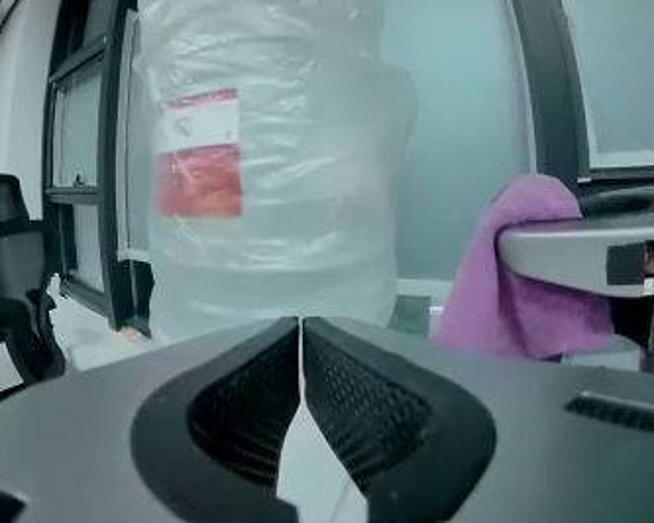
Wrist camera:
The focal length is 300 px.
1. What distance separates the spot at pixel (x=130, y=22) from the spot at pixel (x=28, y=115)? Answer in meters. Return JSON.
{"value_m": 1.012}
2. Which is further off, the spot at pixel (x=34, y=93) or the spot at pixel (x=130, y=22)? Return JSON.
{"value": "spot at pixel (x=34, y=93)"}
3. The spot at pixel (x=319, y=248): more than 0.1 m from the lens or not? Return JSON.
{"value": true}
